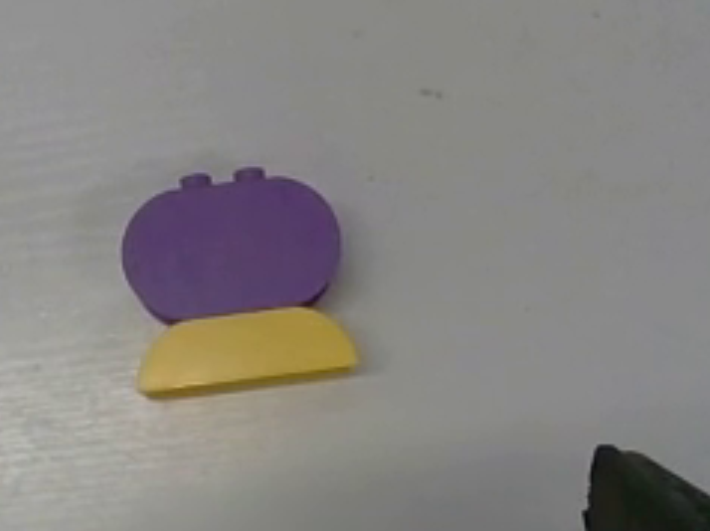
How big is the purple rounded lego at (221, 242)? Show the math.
Actual size ≈ 6.2 cm
Edge pixels: (124, 255), (338, 228)
Size in the image = √((338 − 124)² + (255 − 228)²) = 216 px
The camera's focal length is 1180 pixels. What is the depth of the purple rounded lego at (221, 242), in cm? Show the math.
Distance = focal length × actual size / size in the image = 1180 × 6.2 / 216 = 33.9 cm
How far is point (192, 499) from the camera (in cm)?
35.9
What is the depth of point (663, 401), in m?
0.371
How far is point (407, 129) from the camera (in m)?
0.376
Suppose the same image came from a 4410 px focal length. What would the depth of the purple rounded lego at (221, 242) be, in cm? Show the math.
Distance = focal length × actual size / size in the image = 4410 × 6.2 / 216 = 126.6 cm
